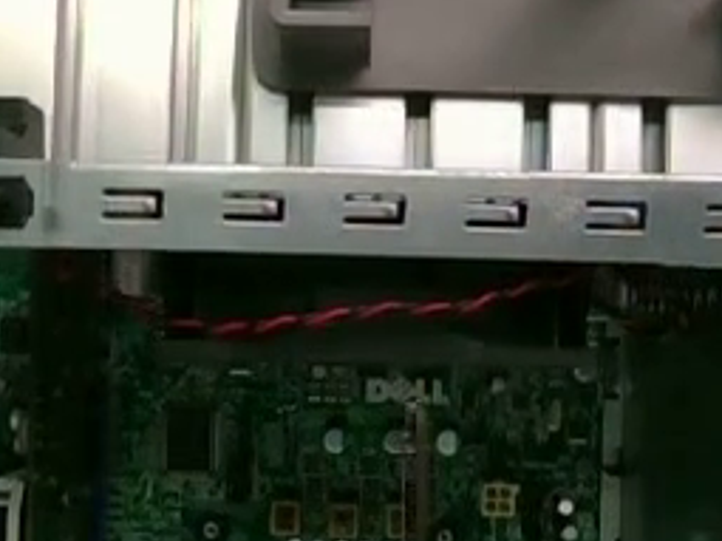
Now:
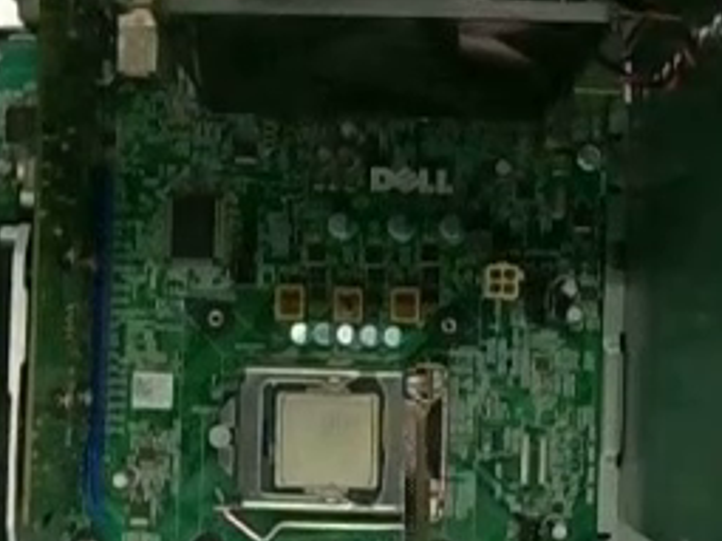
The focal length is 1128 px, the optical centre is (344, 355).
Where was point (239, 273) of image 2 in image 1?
[234, 485]
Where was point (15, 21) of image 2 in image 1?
hidden
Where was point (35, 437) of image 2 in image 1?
out of view
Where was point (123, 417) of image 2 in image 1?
out of view
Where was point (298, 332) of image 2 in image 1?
out of view
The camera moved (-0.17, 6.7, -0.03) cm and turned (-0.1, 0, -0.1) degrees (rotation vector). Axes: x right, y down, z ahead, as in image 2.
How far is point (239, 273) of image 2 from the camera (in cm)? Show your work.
In image 1: (234, 485)
Lens distortion: small
Without the rotation = (234, 485) rotated by (0.1, 0, 0.1) degrees = (234, 483)
Shift in y = 483 − 273 = 210 px
Pixels from centre = 483 − 355 = 128 px
Depth = (focal length × move down − pixels from centre × move ahead) / shift = (1128 × 6.7 − 128 × (-0.03)) / 210 = (7557.6 − (-3.84)) / 210 = 7561.44 / 210 = 36.0 cm
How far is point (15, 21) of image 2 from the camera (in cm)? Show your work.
In image 1: hidden, so can't triangulate
Estimated depth ≈ 35.3 cm
